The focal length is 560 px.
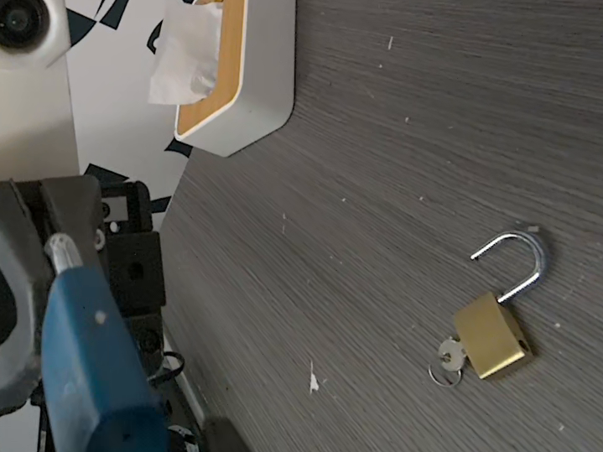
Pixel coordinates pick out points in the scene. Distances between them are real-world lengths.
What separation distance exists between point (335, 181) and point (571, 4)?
18.6 centimetres

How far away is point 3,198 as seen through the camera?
155mm

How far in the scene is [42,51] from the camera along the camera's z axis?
0.174 metres

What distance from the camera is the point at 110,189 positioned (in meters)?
0.208

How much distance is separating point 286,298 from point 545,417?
0.658 ft

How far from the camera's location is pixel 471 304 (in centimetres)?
36.7

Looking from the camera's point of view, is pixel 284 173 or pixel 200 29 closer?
pixel 284 173

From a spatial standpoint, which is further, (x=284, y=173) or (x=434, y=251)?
(x=284, y=173)

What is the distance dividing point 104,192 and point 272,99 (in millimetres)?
345

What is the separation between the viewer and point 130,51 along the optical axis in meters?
0.674

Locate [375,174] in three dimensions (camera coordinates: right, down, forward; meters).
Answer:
(0.048, -0.037, 0.454)

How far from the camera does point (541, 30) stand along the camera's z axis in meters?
0.382

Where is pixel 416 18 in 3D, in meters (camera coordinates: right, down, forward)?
(0.081, -0.147, 0.459)

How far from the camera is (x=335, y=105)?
50.3 cm

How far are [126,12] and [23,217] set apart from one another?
0.576 m

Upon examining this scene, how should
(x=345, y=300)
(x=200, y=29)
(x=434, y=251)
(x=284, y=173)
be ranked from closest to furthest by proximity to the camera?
(x=434, y=251) < (x=345, y=300) < (x=284, y=173) < (x=200, y=29)

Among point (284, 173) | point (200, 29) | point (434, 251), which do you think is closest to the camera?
point (434, 251)

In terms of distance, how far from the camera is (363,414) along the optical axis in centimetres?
41.7

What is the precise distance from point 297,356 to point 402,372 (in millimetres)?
93

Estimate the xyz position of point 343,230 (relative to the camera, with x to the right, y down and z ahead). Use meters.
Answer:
(0.026, 0.001, 0.465)

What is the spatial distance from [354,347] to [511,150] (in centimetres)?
15.5

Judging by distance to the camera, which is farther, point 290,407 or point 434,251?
point 290,407

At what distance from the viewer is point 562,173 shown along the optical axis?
357 mm
